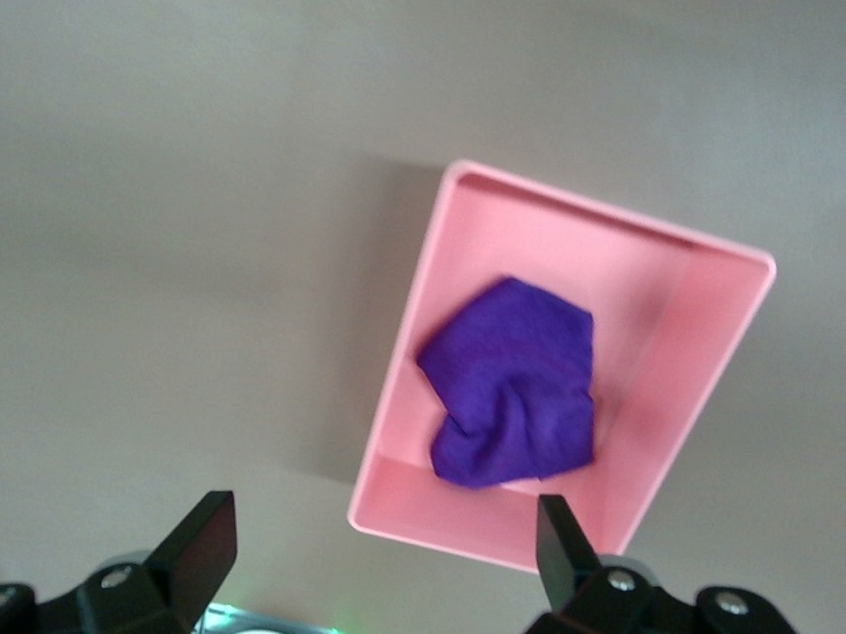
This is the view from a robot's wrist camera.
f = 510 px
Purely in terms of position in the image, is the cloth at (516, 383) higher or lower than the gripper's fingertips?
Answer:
higher
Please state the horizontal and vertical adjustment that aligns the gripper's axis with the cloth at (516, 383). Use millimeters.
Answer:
right: 98 / down: 37
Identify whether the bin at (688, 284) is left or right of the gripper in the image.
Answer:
right
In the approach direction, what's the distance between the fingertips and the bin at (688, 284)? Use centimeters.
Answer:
29.4
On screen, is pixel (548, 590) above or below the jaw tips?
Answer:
below
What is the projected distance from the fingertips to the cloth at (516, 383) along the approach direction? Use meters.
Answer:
0.311
